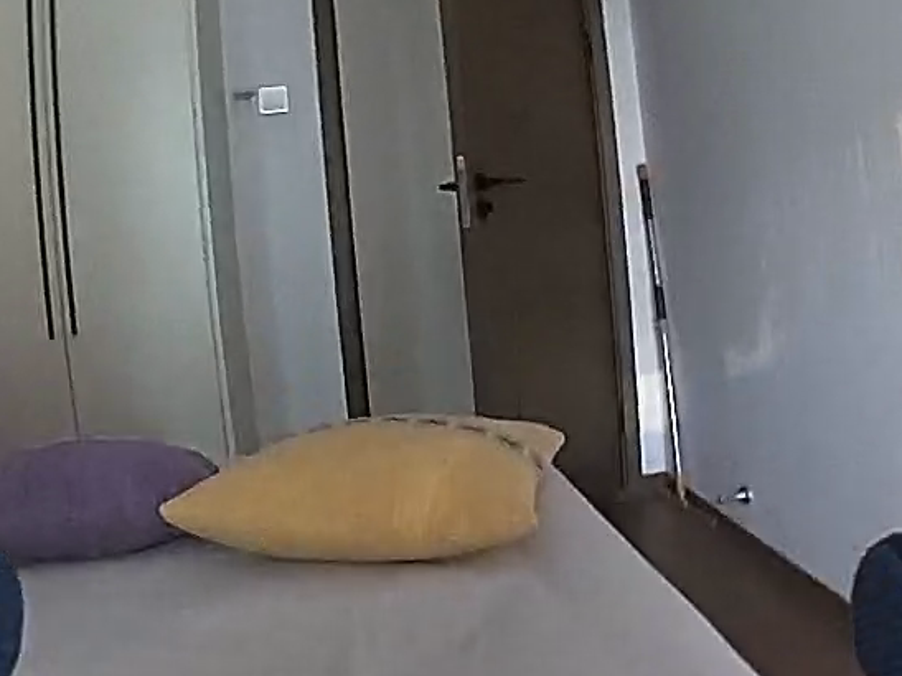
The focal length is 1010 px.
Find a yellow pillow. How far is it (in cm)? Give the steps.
Position in the image: (380, 487)
Opposite edges: (188, 490), (536, 490)
Apparent size = 536 − 188 = 348 px
Physical size ≈ 40.9 cm
Distance from the camera = focal length × physical size / apparent size = 1010 × 40.9 / 348 = 118.7 cm
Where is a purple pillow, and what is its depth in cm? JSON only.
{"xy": [78, 495], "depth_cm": 122.4}
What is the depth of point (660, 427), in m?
3.041
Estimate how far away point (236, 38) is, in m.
3.144
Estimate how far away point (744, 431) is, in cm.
249.7
